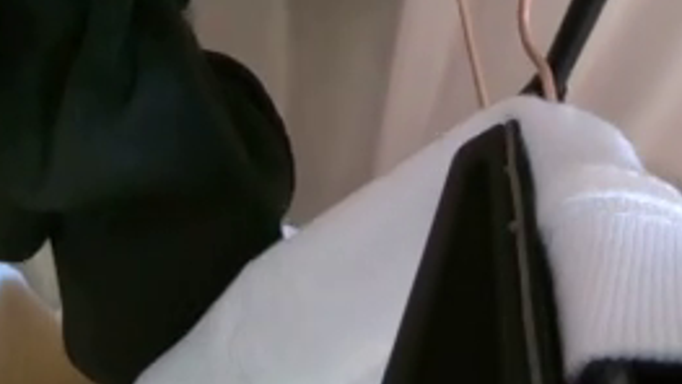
Prompt: the depth at the surface at (675, 58) (centimeters)? Number only.
Response: 107.3

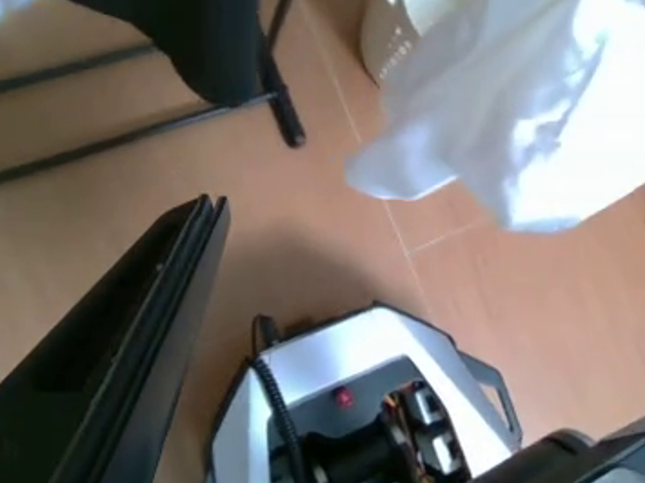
Prompt: the depth at the surface at (582, 278) (centimeters)? Number only.
Response: 142.8

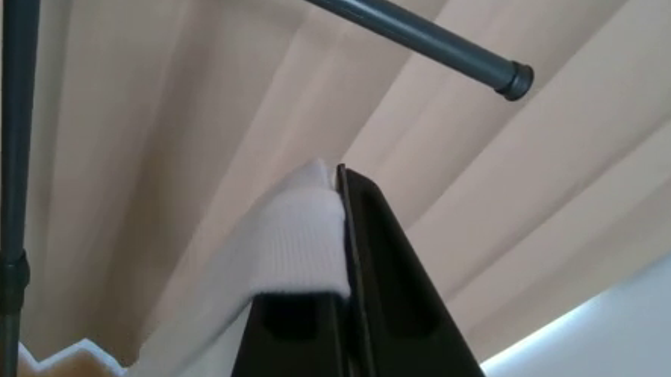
Prompt: the depth at the surface at (230, 165) (centimeters)? Number only.
Response: 74.2

